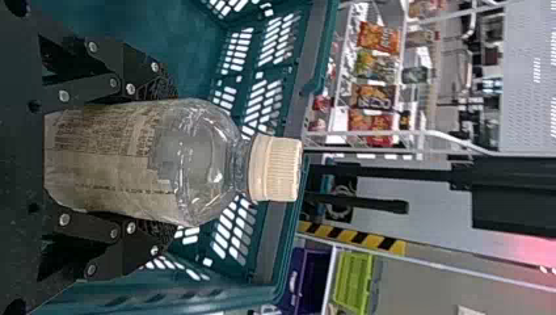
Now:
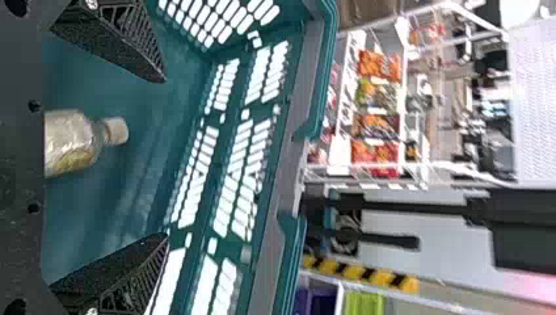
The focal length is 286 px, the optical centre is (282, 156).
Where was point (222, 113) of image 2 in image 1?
[238, 74]
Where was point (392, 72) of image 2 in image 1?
[391, 44]
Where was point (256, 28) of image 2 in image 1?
[268, 0]
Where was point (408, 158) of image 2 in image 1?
[401, 126]
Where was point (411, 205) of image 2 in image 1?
[401, 170]
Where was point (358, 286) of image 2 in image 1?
[350, 246]
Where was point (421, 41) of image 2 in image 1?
[421, 13]
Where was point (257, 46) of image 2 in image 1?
[269, 15]
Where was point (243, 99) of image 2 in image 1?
[257, 61]
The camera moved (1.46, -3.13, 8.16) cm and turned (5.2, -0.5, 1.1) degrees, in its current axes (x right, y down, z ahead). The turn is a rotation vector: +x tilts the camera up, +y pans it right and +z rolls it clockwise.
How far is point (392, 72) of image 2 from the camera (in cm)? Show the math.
Same point in image 1: (391, 44)
Lens distortion: small
With the camera's turn undone = (391, 44) rotated by (-5.2, 0.5, -1.1) degrees = (389, 71)
Disparity in x = 389 - 392 = -3 px, too small to triangulate
Estimated depth ~ 143.3 cm
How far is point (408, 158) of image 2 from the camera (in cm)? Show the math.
Same point in image 1: (401, 126)
Lens distortion: small
With the camera's turn undone = (401, 126) rotated by (-5.2, 0.5, -1.1) degrees = (403, 150)
Disparity in y = 150 - 158 = -8 px, too small to triangulate
Estimated depth ~ 110.3 cm
